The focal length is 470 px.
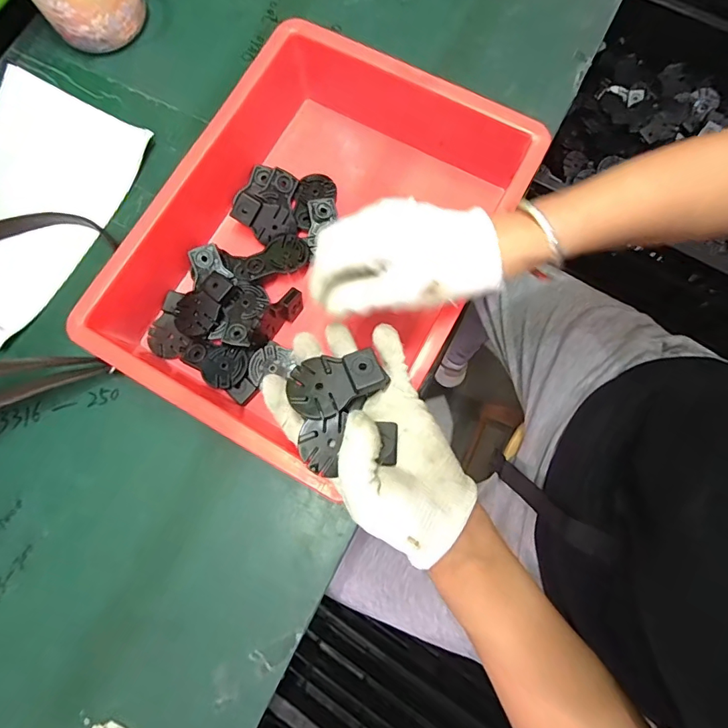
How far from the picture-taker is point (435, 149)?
44.5 centimetres

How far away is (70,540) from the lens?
42.3cm

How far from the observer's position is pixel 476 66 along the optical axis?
19.09 inches

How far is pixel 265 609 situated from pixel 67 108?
21.57 inches

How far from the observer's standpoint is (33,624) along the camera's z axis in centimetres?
40.9

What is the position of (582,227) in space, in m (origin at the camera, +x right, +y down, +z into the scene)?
(0.142, -0.089, 0.296)

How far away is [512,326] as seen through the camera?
64.3 centimetres

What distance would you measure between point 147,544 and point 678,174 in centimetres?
50.0

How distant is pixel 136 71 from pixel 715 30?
77.3 centimetres

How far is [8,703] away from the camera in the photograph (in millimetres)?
398

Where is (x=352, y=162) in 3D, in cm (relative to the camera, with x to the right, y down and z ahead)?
(-1.2, -20.7, 46.3)

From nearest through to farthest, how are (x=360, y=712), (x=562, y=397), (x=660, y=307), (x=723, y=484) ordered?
(x=723, y=484) < (x=562, y=397) < (x=360, y=712) < (x=660, y=307)

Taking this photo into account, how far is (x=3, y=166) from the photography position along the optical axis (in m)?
0.473

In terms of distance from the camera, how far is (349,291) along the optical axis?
0.303 meters

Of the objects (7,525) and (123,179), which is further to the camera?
(123,179)

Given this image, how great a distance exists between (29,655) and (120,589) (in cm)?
8.1

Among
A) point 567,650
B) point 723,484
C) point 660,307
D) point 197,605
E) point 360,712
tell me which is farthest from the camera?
point 660,307

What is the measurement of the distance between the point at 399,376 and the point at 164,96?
16.55 inches

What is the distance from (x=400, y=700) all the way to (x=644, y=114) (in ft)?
2.970

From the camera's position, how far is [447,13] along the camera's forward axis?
49.7cm

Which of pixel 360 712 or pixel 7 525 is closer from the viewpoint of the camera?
pixel 7 525

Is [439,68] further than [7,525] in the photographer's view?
Yes

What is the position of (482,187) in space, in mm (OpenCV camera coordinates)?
(119, -179, 457)
